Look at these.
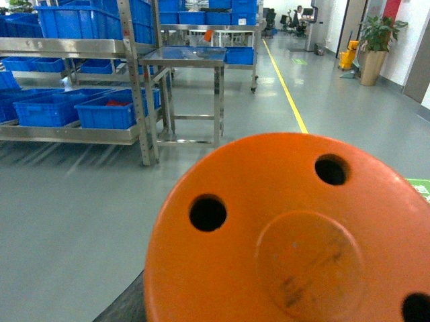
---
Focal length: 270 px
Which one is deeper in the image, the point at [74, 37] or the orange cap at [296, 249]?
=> the point at [74, 37]
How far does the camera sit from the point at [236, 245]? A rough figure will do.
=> 7 cm
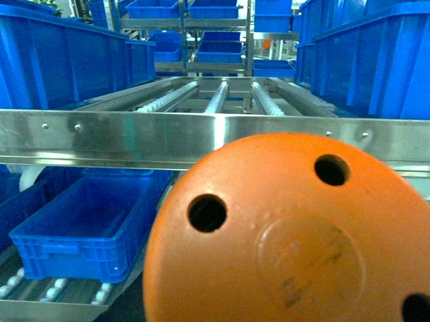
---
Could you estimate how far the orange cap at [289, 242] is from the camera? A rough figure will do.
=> 6 cm
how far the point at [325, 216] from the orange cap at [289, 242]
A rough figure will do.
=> 1 cm
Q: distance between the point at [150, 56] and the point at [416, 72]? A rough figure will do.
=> 107 cm
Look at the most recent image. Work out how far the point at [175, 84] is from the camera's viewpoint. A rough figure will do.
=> 121 cm
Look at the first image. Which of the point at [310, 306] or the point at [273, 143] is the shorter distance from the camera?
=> the point at [310, 306]
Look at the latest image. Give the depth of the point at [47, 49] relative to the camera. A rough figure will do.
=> 48 cm
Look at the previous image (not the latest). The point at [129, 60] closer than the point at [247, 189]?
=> no
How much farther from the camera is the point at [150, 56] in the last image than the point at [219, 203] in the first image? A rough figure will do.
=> 113 cm
